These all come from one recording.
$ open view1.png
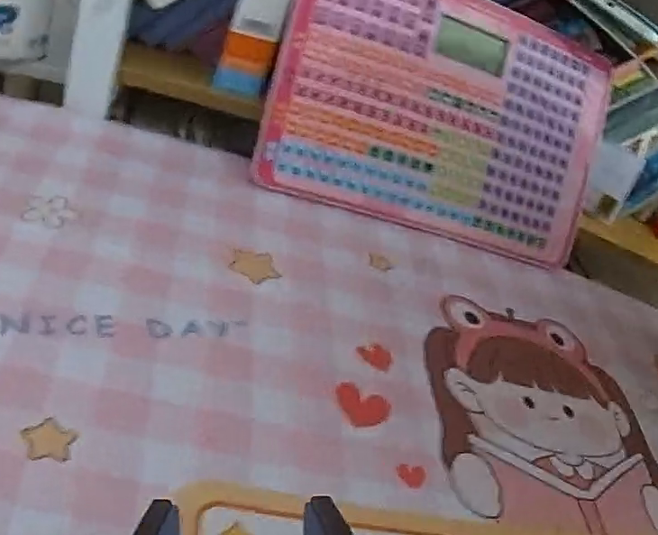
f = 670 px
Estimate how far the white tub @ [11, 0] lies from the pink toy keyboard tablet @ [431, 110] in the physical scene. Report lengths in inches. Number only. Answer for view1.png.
15.3
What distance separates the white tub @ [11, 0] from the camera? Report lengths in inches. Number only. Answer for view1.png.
21.1
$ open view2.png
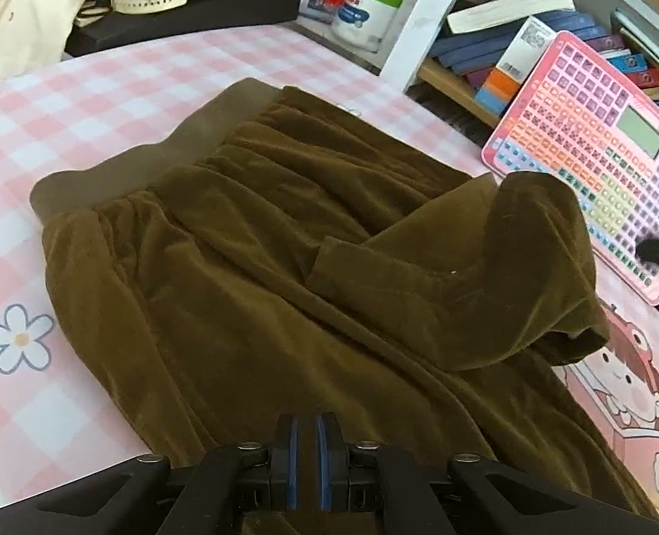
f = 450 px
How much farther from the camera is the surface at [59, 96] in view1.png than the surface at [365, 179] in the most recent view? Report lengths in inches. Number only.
11.0
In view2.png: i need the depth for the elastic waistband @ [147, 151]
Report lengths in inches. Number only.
10.5
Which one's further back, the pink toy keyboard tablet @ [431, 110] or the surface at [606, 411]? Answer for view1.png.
pink toy keyboard tablet @ [431, 110]
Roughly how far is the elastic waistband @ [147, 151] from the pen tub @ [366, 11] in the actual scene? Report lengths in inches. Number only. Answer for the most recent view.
18.8
